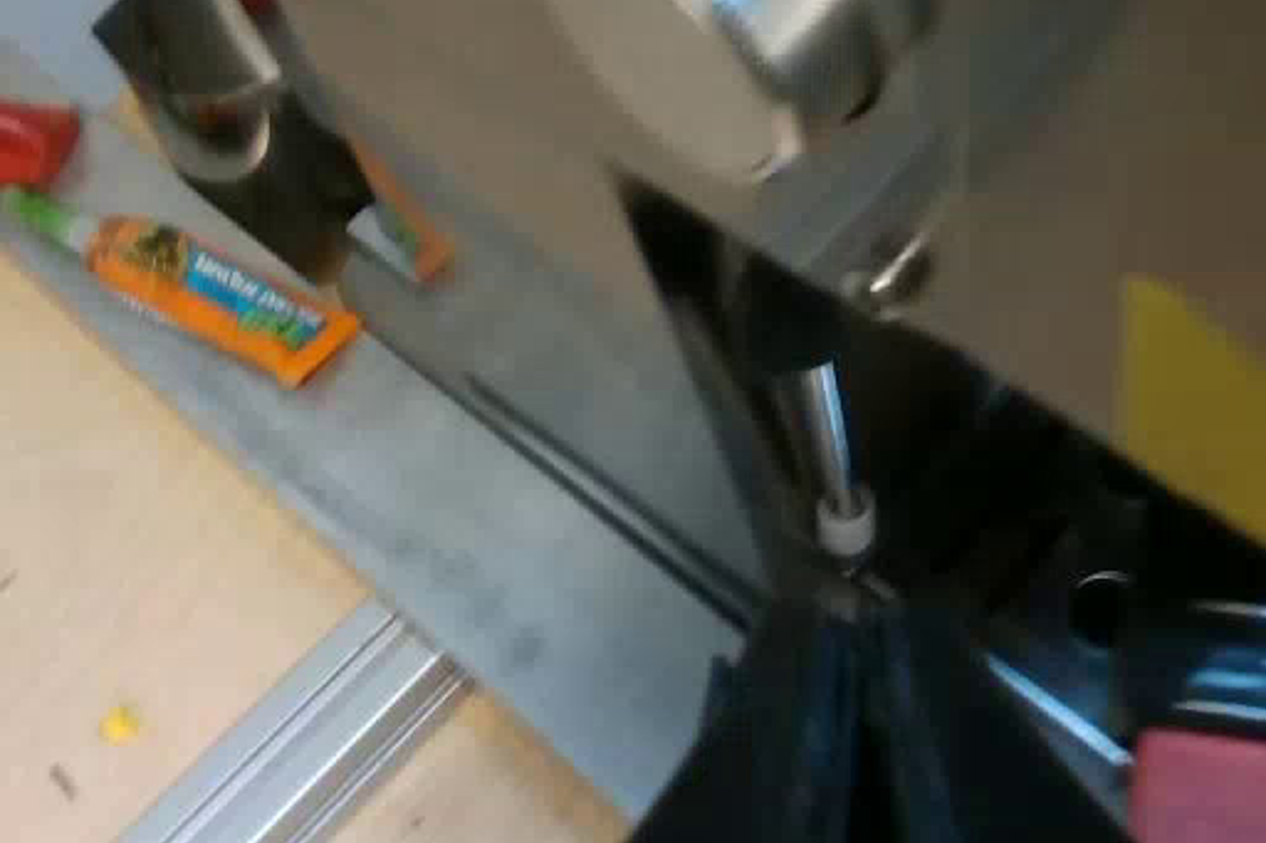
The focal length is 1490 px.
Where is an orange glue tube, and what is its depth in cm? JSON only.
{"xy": [223, 290], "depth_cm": 43.0}
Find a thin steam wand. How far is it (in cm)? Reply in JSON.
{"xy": [832, 451], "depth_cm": 31.0}
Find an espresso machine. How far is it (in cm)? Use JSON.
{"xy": [1188, 179], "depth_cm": 14.3}
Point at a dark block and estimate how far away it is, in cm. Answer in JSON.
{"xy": [213, 80], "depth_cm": 44.5}
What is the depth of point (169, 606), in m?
0.448
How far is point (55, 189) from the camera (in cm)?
46.9
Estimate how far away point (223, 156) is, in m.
0.461
